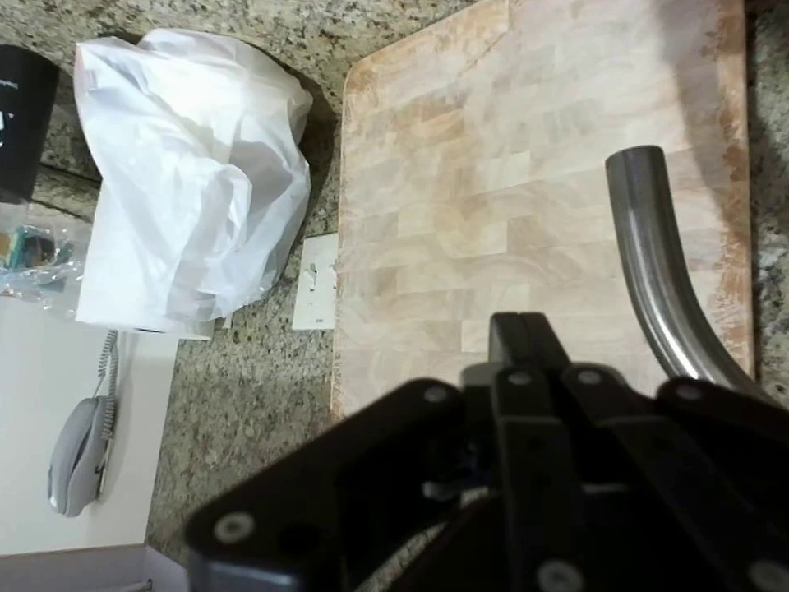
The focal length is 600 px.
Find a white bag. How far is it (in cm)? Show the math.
Location: (194, 108)
Edges: (102, 177), (308, 175)
Apparent size = √((308 - 102)² + (177 - 175)²) = 206 px
True size ≈ 21.0 cm
Depth = focal length · true size / apparent size = 600 · 21.0 / 206 = 61.2 cm
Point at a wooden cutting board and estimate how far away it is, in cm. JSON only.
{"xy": [494, 105], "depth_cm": 48.1}
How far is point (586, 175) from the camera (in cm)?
41.6
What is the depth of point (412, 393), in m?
0.120
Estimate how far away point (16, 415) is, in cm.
149.1
